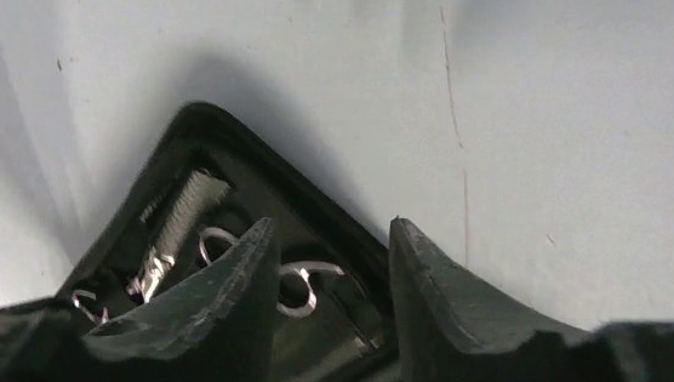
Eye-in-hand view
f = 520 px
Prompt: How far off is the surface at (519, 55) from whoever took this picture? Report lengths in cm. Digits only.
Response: 15.2

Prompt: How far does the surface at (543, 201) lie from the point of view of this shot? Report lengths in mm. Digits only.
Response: 169

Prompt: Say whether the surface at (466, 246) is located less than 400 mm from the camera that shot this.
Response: yes

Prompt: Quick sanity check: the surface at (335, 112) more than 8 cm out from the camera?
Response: yes

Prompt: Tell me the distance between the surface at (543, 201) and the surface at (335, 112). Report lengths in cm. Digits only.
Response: 7.7

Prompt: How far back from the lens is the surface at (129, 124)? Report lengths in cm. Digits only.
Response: 23.5

